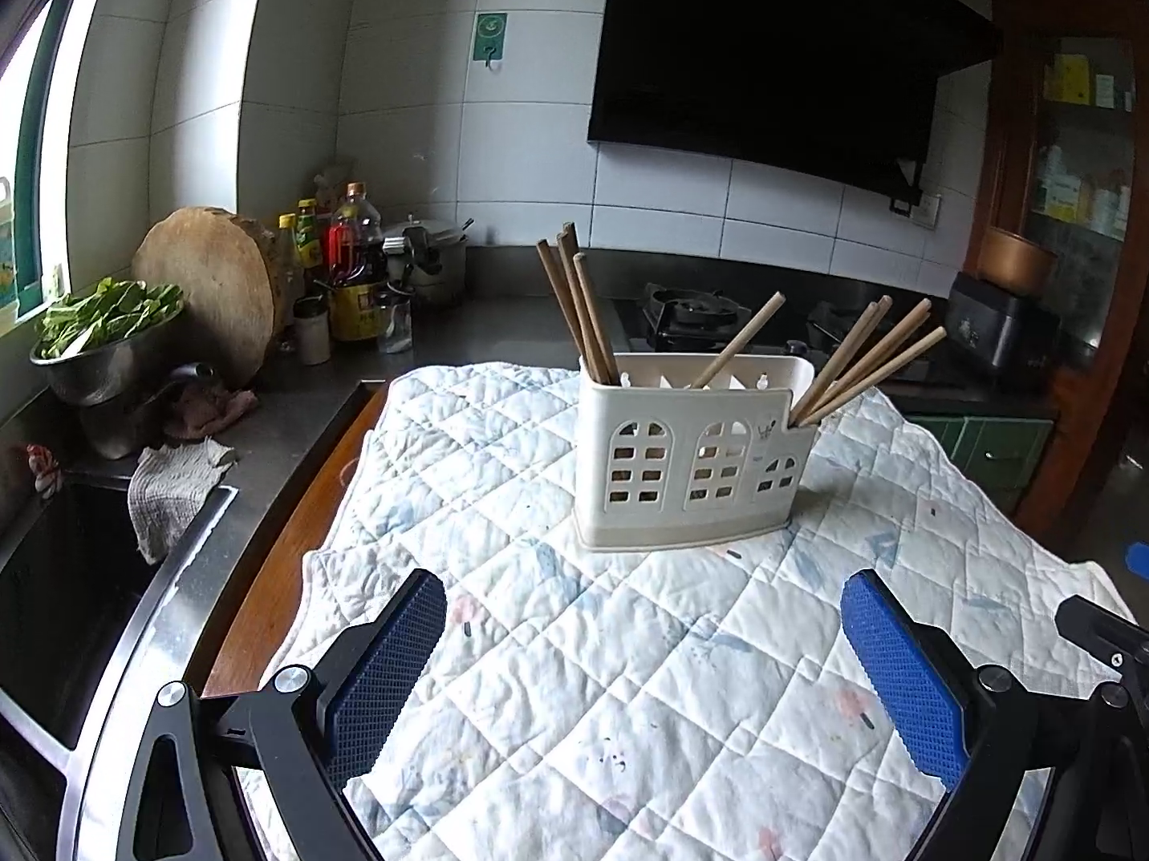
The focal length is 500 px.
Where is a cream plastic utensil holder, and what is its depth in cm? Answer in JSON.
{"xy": [671, 464], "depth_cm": 35.8}
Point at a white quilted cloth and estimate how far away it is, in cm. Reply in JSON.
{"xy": [623, 743], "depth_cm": 24.2}
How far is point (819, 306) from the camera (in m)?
1.14
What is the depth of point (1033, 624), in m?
0.32
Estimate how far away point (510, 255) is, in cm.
108.1
